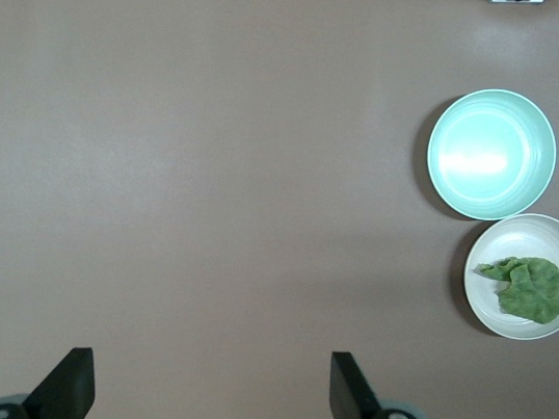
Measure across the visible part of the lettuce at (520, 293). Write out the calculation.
Actual span ~ 9.4 cm
Edges: (520, 258), (520, 316)
Apparent span = 316 - 258 = 58 px
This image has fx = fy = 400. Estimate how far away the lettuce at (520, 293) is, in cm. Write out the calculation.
Depth = focal length * actual span / apparent span = 400 * 9.4 / 58 = 64.8 cm
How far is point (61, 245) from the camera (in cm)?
62.9
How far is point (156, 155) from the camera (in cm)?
62.5
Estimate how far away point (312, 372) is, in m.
0.647
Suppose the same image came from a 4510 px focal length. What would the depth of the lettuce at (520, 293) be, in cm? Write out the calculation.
Depth = focal length * actual span / apparent span = 4510 * 9.4 / 58 = 730.9 cm
